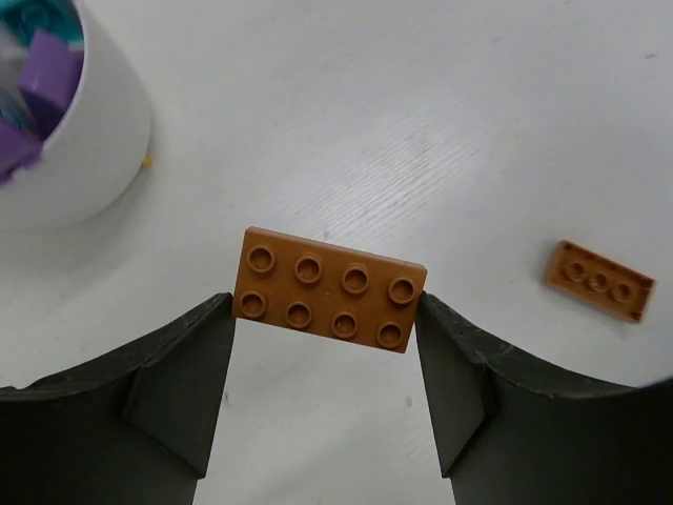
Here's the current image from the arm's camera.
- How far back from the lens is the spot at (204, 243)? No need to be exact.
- The camera is separated from the spot at (204, 243) by 11 in.
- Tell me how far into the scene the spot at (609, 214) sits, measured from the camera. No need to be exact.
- The spot at (609, 214) is at a depth of 11 in.
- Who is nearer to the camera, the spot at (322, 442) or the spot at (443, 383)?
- Out of the spot at (322, 442) and the spot at (443, 383), closest to the camera is the spot at (443, 383).
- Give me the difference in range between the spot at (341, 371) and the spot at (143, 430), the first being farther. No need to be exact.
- Subtracting the depth of the spot at (143, 430) from that of the spot at (341, 371) gives 8 in.
